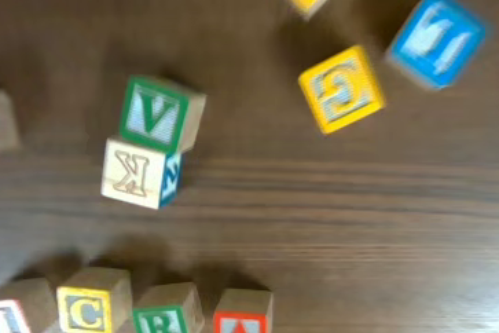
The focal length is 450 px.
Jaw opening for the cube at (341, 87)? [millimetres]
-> 30 mm
